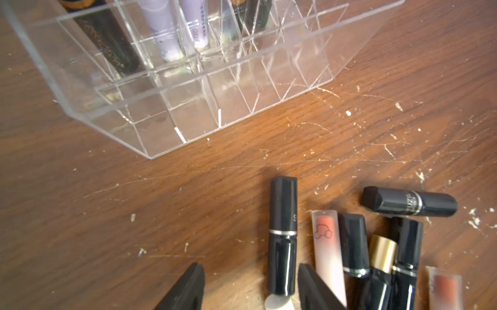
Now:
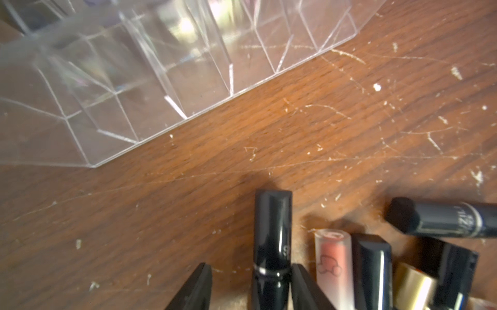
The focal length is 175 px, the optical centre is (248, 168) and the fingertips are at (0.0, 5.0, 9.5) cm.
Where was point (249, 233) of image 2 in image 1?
[264, 212]
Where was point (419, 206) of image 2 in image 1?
[381, 190]
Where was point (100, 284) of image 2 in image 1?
[147, 250]
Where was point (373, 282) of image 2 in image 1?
[355, 242]
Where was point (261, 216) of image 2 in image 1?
[276, 194]
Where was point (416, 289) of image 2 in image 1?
[385, 251]
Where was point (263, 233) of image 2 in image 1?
[277, 205]
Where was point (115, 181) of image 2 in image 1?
[165, 170]
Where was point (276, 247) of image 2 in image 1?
[288, 215]
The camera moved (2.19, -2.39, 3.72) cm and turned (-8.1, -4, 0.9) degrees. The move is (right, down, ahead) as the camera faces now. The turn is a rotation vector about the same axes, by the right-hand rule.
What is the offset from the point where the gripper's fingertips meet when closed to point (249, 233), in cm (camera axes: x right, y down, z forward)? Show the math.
Match in image 1: (264, 212)
Lens distortion: small
Without the rotation = (264, 212) rotated by (8.1, 4, -0.9) degrees = (276, 186)
Shift in y = 186 - 233 = -47 px
Pixels from centre = 186 - 168 = 18 px
Depth = (focal length * move down - pixels from centre * move ahead) / shift = (175 * (-2.39) - 18 * 3.72) / (-47) = (-418.25 - 66.96) / (-47) = -485.21 / (-47) = 10.3 cm
Right of the camera ~ 0.0 cm
Down from the camera ~ 3.6 cm
From the fingertips = (right, down, depth) - fingertips = (0.0, 3.6, 10.3) - (0.0, 5.0, 9.5) = (0.0, -1.4, 0.8) cm
Would closing now pinch that exact spot? maybe
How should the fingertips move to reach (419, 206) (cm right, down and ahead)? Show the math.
Match in image 1: (381, 190)
Lens distortion: small
Without the rotation = (381, 190) rotated by (8.1, 4, -0.9) degrees = (400, 163)
Shift in y = 163 - 206 = -43 px
Pixels from centre = 163 - 168 = -5 px
Depth = (focal length * move down - pixels from centre * move ahead) / shift = (175 * (-2.39) - (-5) * 3.72) / (-43) = (-418.25 - (-18.6)) / (-43) = -399.65 / (-43) = 9.3 cm
Right of the camera = (x - centre x) * depth / focal length = (419 - 248) * 9.3 / 175 = 9.1 cm
Down from the camera = (y - centre y) * depth / focal length = (206 - 168) * 9.3 / 175 = 2.0 cm
From the fingertips = (right, down, depth) - fingertips = (9.1, 2.0, 9.3) - (0.0, 5.0, 9.5) = (9.1, -3.0, -0.2) cm
Would closing now pinch that exact spot? no
